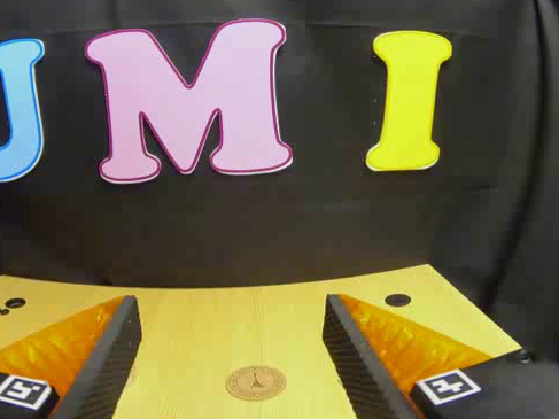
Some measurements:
what is distance of point (192, 115) to the camera about 60.1 centimetres
In three-dimensional space, how far apart are point (276, 169) and the round coaster at (256, 382)? about 42.3 centimetres
what's the real distance point (377, 242) to point (418, 237) about 10.4 centimetres
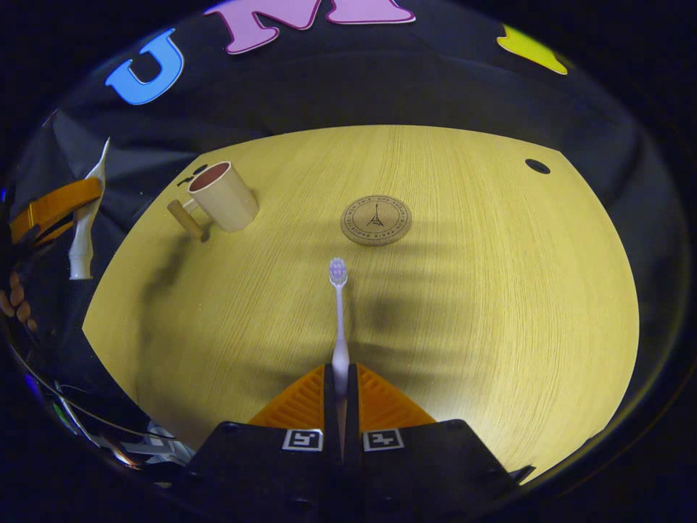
what is distance of the cup at (222, 195) to the camera about 26.1 centimetres
In three-dimensional space, how far apart are the cup at (222, 195) and point (186, 377)? about 26.8 centimetres
what's the real distance point (443, 384) to the coaster at (377, 220) about 21.5 centimetres
